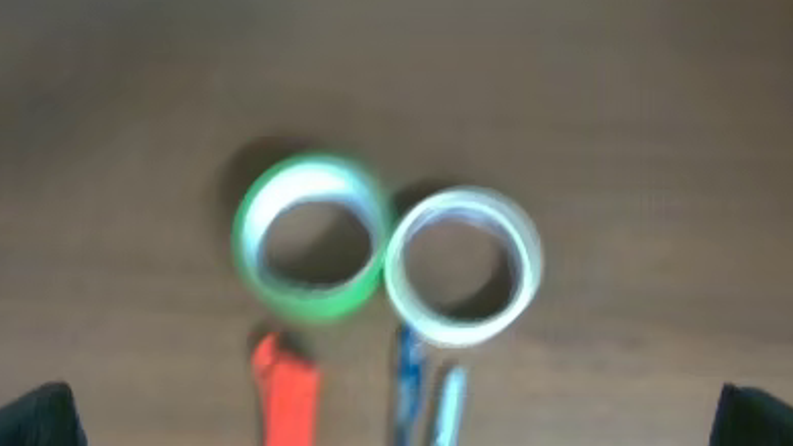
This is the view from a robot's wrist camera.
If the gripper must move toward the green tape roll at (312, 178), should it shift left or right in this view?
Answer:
Left.
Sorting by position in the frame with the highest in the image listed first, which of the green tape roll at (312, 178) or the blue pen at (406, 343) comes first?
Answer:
The green tape roll.
